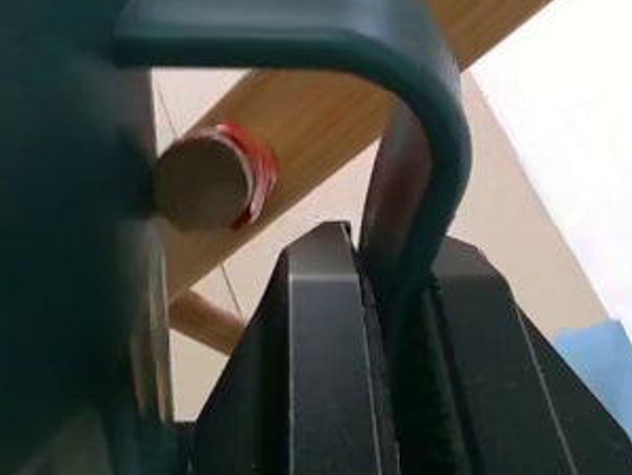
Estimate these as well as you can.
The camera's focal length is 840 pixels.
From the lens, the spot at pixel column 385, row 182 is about 7.7 cm away.
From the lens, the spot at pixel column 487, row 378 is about 6.8 cm away.
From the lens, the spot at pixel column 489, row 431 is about 6.4 cm away.
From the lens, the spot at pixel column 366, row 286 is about 7.7 cm away.
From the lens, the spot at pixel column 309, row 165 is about 13.3 cm away.
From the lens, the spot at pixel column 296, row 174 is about 13.4 cm away.
